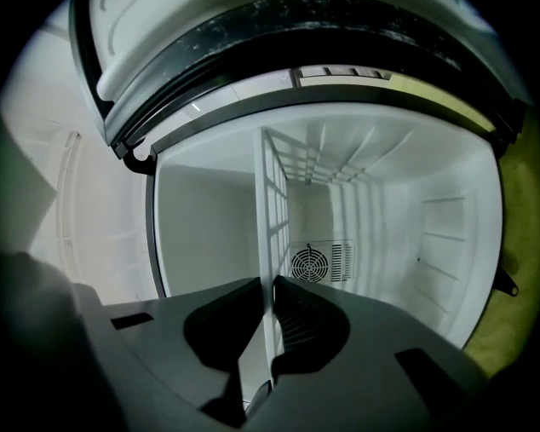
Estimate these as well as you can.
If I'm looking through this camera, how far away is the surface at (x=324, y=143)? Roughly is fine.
11cm.
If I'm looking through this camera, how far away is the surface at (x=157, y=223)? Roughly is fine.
10cm.
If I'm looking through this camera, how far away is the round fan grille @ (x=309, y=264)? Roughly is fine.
25cm.
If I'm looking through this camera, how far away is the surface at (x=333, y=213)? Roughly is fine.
25cm.
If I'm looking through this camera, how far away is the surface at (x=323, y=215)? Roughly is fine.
25cm.
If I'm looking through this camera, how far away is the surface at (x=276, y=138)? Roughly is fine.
10cm.
